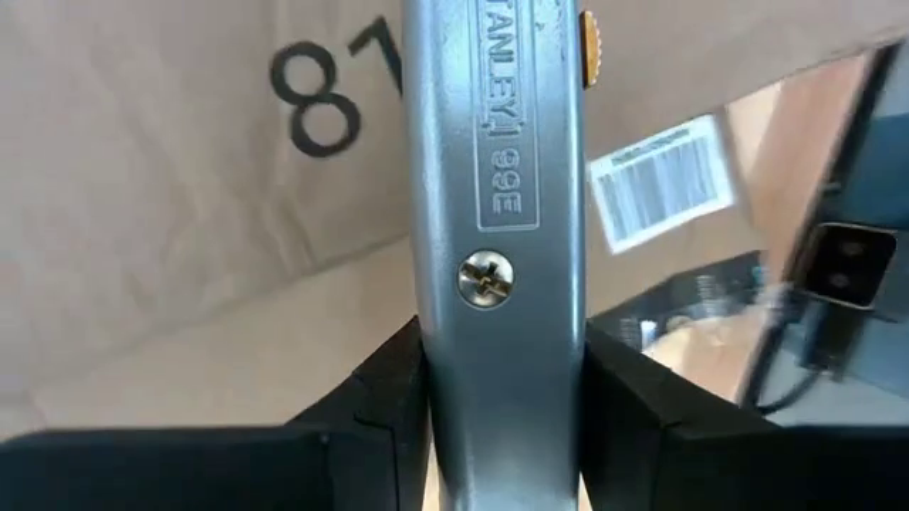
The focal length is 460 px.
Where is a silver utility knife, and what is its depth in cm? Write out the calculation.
Position in the image: (497, 71)
Edge pixels: (415, 255), (583, 255)
Size in pixels = 583 - 415 = 168 px
True size ~ 2.7 cm
Depth = focal length * true size / size in pixels = 460 * 2.7 / 168 = 7.4 cm
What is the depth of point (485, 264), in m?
0.072
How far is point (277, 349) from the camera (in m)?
0.211
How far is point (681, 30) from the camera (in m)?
0.230
